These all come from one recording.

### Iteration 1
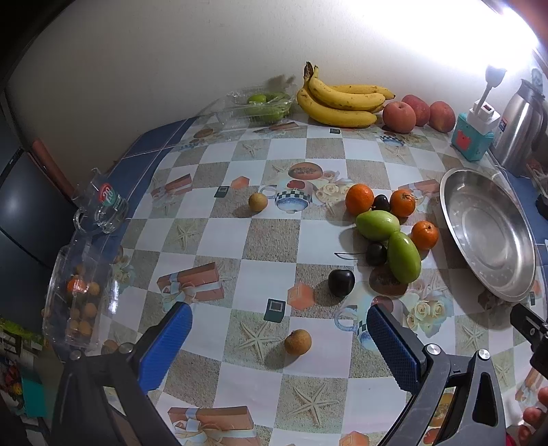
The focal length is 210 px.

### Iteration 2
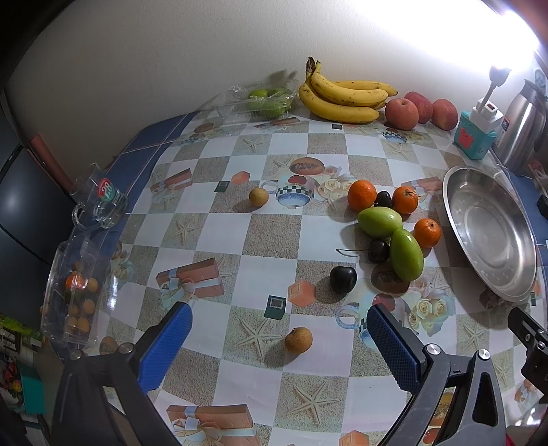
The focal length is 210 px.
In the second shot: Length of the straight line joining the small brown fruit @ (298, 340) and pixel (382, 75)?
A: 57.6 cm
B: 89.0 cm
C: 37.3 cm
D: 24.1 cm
A

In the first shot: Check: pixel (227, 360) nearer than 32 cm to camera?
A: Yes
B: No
A


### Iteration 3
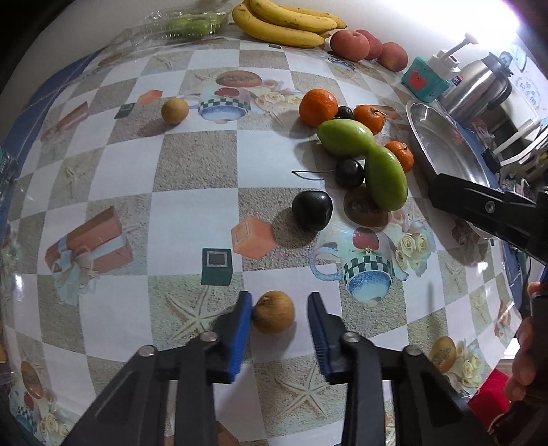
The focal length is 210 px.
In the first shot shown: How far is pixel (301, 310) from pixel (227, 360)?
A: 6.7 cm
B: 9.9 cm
B


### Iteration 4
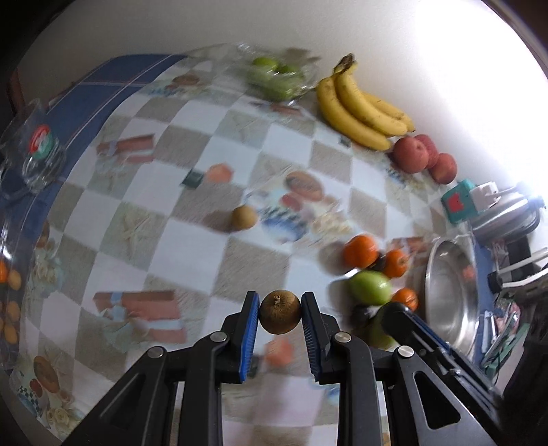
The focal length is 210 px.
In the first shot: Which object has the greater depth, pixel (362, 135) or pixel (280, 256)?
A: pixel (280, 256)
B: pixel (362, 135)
B

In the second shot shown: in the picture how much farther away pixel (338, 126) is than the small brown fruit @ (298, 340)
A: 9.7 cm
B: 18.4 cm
B


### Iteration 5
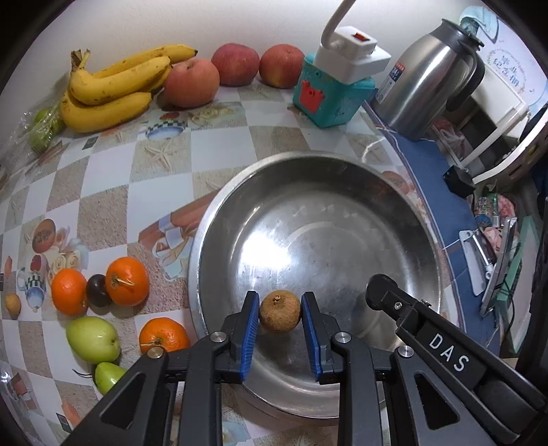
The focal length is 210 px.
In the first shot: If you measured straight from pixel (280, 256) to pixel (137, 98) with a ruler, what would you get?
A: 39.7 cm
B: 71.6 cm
B

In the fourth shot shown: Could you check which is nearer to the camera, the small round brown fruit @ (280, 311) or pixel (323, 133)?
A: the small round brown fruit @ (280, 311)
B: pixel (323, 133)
A

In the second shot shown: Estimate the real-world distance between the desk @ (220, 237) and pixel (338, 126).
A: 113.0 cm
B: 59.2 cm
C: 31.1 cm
C

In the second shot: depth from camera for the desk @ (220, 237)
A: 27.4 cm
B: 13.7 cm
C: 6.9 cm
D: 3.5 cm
A

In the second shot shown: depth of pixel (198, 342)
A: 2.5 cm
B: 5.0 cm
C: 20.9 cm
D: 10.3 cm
C

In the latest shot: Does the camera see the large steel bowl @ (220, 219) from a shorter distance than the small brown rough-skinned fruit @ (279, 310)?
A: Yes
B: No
B

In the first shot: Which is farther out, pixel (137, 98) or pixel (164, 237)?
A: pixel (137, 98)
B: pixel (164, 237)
A

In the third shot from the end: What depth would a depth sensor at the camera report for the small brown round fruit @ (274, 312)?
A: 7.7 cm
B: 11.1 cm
B

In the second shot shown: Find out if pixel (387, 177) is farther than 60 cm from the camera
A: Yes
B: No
B

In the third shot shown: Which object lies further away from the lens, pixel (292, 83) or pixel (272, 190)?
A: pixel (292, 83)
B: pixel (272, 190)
A

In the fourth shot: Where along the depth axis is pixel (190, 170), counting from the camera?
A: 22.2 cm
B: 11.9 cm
A

